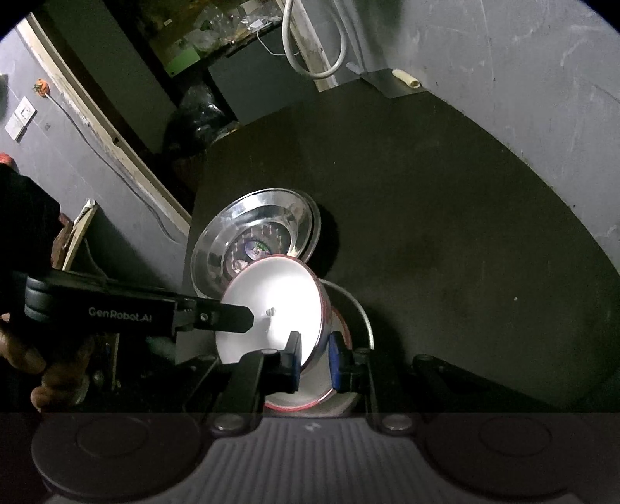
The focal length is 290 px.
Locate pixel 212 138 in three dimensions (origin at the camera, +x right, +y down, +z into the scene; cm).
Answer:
(-62.4, -80.1, 155.9)

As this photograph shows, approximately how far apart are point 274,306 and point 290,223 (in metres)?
0.165

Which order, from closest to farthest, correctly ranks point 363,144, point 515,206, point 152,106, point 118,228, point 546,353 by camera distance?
point 546,353, point 515,206, point 363,144, point 118,228, point 152,106

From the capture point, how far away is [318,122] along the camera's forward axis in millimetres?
489

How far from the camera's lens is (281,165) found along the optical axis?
44.5cm

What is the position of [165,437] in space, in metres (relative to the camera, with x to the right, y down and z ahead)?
(-0.031, 0.035, 0.046)

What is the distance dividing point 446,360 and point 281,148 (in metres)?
0.429

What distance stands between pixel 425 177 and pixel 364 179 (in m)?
0.078

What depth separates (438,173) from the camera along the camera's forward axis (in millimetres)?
312

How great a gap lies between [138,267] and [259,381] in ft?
4.423

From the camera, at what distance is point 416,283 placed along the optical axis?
0.250 metres

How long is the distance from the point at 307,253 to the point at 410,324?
11.5 centimetres

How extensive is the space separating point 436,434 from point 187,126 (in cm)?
191.9

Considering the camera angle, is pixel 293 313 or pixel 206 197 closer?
pixel 293 313

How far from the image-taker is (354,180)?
35.8 cm

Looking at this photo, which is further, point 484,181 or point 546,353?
point 484,181

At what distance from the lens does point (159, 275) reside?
4.075 ft

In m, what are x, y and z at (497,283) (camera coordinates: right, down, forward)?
(0.162, 0.012, 0.218)

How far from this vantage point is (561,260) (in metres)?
0.198

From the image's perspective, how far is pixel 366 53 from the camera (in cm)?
61.7

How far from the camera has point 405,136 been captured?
37.5 cm

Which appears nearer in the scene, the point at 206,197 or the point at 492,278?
the point at 492,278

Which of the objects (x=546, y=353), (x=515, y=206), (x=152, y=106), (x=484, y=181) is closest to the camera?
(x=546, y=353)
